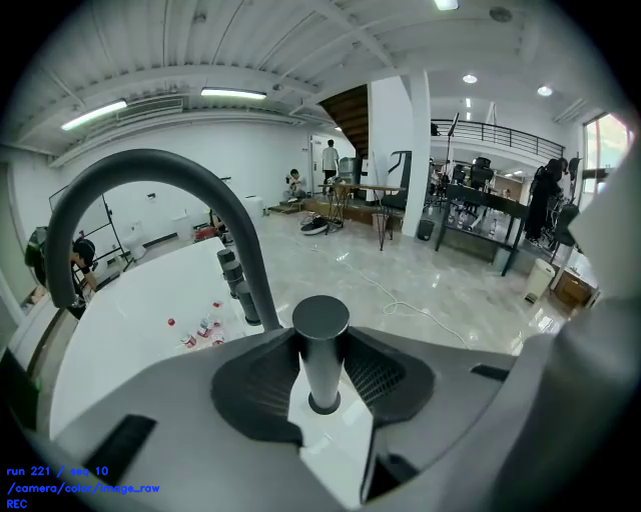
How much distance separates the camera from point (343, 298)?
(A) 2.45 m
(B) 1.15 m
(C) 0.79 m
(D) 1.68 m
(B)
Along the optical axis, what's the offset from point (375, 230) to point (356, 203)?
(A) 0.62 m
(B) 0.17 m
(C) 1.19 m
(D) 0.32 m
(A)
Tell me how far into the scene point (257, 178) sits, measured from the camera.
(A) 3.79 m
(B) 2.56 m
(A)
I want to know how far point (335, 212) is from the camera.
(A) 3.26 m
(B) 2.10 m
(A)
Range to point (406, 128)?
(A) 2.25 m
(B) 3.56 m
(A)
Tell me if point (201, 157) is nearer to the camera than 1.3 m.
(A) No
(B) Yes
(A)
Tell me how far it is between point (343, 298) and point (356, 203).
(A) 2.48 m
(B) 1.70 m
(A)
